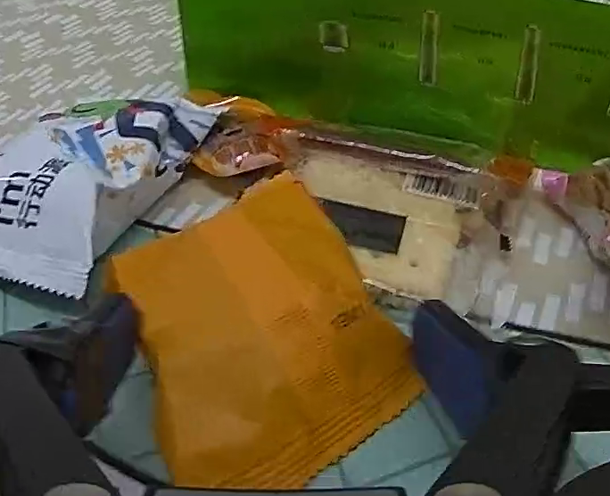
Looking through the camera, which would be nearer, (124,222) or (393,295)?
(393,295)

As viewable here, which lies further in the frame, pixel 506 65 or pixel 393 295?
pixel 506 65

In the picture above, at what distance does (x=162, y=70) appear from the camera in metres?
0.321

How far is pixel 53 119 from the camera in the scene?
234 millimetres

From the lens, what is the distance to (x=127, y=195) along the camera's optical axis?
20.7cm

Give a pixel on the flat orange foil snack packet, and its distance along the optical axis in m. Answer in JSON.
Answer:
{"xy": [275, 324], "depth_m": 0.151}

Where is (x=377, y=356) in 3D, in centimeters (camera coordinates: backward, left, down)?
(-15.8, -1.7, 2.6)

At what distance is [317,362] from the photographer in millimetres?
150

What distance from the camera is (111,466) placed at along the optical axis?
0.494ft

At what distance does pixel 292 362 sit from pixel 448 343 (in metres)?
0.043

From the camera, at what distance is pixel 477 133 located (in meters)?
0.243

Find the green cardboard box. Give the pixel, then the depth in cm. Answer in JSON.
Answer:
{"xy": [525, 63], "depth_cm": 21.7}

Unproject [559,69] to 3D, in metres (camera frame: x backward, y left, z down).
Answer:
(-0.213, -0.089, -0.059)

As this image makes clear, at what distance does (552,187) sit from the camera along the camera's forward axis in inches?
8.48

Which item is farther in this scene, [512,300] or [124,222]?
[124,222]

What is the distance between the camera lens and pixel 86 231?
0.613ft

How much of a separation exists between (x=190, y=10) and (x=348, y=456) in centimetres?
19.4

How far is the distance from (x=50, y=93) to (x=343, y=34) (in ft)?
0.517

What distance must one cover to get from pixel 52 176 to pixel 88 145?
0.073 feet
